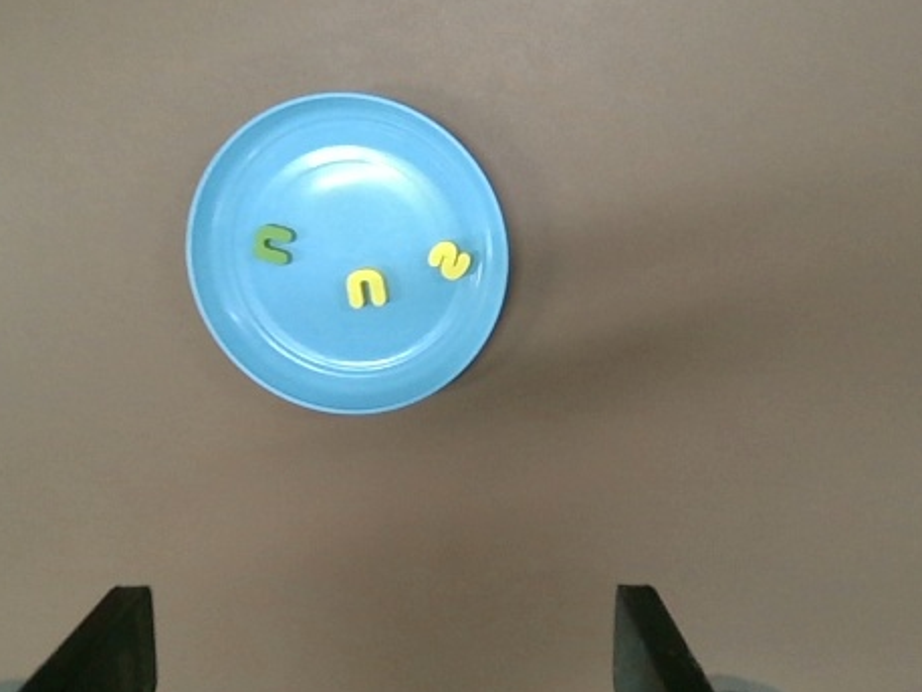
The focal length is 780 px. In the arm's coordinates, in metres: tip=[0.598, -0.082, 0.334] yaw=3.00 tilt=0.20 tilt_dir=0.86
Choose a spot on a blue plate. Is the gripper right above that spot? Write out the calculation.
Blue plate: pixel (352, 257)
Going straight down, the gripper lands at: (476, 272)
Offset right in the picture ≈ -0.079 m
Offset up in the picture ≈ 0.008 m
Picture right, in the arm's axes = (cos(yaw), sin(yaw)) = (cos(3.00), sin(3.00)) = (-0.990, 0.141)
Picture up, in the arm's axes = (-sin(yaw), cos(yaw)) = (-0.141, -0.990)
Move = offset right · picture right + offset up · picture up = -0.079 · (-0.990, 0.141) + 0.008 · (-0.141, -0.990) = (0.077, -0.019) m
Goal = tip + move = (0.598, -0.082) + (0.077, -0.019) = (0.675, -0.101) m
Length of the move = √(0.077² + (-0.019)²) = 0.079 m
Lined up (within 0.02 m)? 0.079 ≥ 0.02, so no
